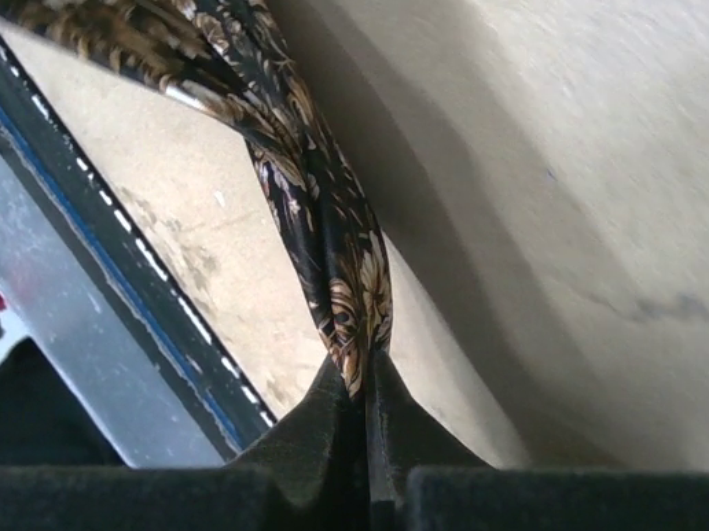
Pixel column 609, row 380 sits 134 mm from the camera.
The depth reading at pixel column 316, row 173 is 126 mm.
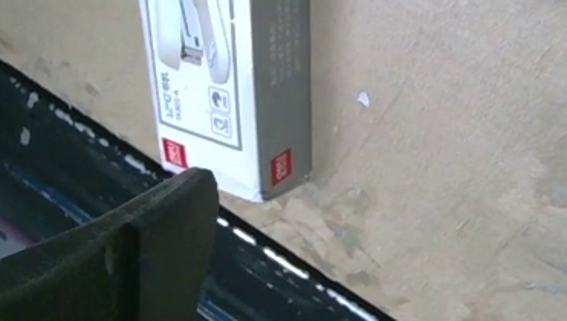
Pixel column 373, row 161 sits 265 mm from the camera.
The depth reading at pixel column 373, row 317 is 305 mm.
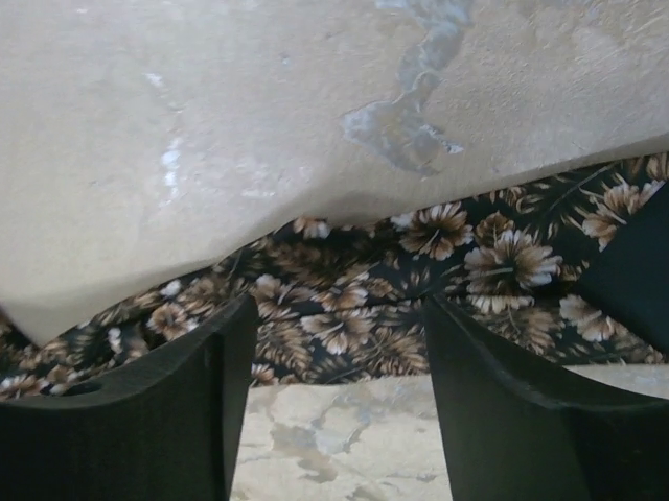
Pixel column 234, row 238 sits 176 mm from the camera.
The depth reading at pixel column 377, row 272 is 161 mm.
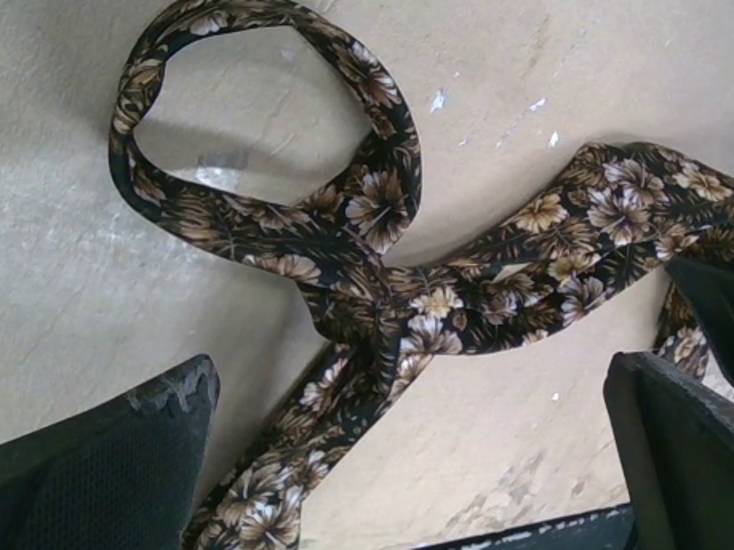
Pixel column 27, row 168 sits 194 mm from the camera.
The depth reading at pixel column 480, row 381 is 345 mm.
